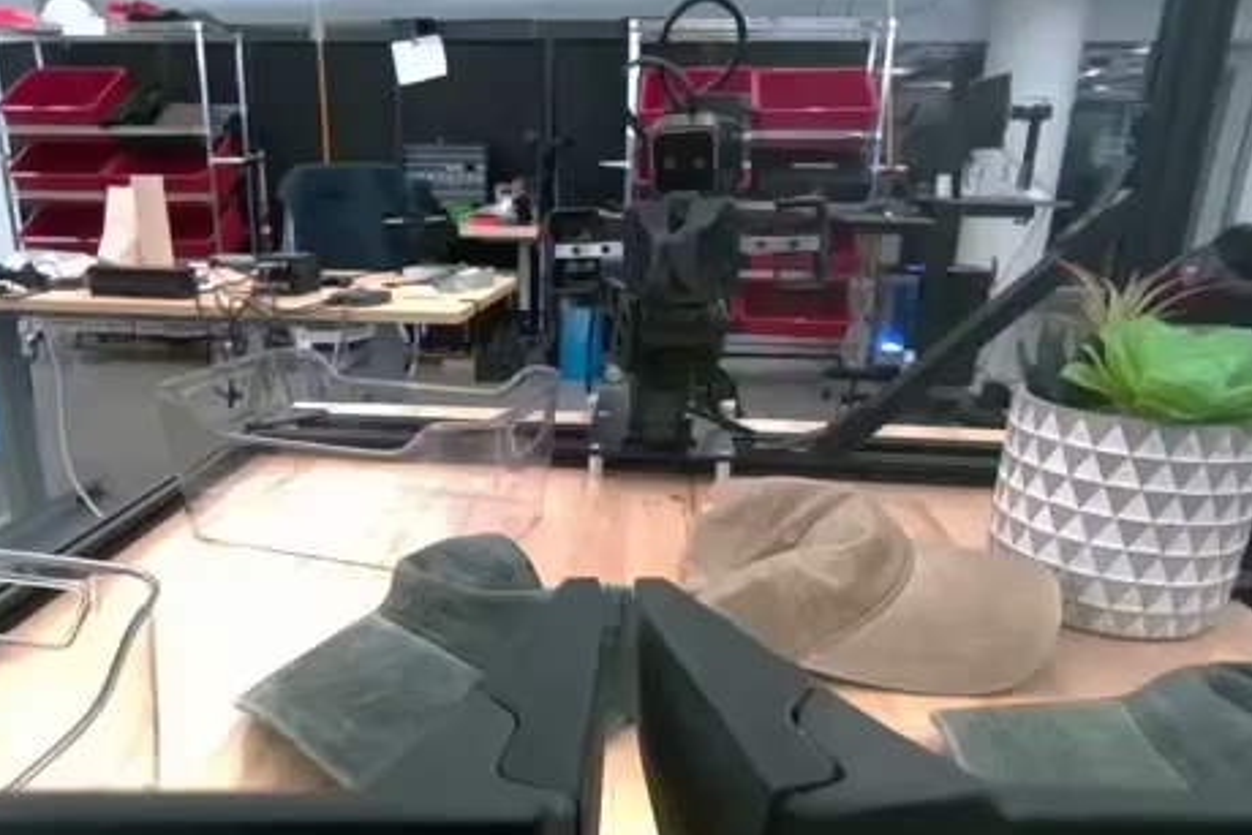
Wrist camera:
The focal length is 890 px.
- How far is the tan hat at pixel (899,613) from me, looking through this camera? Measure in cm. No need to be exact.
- 45 centimetres
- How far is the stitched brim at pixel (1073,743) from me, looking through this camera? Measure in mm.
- 362 millimetres
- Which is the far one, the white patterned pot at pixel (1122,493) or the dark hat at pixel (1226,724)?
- The white patterned pot
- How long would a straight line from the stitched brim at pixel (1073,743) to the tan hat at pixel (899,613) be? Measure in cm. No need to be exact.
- 11 centimetres
